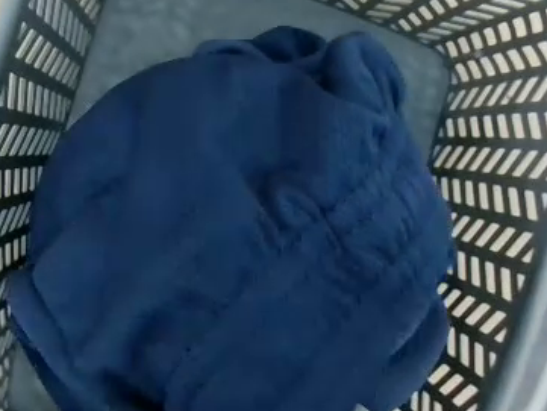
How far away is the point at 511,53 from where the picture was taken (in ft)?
0.81

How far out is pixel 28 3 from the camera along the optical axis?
16.3cm

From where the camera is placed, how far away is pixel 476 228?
0.825ft

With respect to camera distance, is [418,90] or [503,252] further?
[418,90]

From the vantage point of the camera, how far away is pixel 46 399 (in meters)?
0.29

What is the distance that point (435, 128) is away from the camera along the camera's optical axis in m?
0.31

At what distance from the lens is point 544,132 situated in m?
0.22

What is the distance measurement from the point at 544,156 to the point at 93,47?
0.23 meters

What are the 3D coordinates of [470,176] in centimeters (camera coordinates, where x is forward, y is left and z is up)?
(26.8, -10.0, 1.5)

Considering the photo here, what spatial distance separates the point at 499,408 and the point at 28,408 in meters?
0.25

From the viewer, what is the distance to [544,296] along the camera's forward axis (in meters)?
0.20

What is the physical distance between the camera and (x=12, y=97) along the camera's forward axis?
17.7cm

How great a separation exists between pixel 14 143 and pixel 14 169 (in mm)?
12

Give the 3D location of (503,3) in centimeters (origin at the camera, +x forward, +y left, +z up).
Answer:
(22.0, -10.2, 9.0)

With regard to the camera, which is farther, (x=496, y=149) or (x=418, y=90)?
(x=418, y=90)

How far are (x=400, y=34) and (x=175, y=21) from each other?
0.414 feet

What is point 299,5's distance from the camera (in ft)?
0.96

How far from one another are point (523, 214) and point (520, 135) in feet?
0.13

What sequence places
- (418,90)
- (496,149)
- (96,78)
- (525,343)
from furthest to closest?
(418,90) > (96,78) > (496,149) > (525,343)

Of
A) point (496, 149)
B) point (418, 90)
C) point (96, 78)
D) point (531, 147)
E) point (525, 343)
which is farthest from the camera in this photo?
point (418, 90)

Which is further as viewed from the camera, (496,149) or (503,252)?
(496,149)

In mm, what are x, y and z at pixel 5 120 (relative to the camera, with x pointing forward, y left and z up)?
(177, 93, 31)

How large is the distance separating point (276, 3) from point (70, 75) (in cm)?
11.7
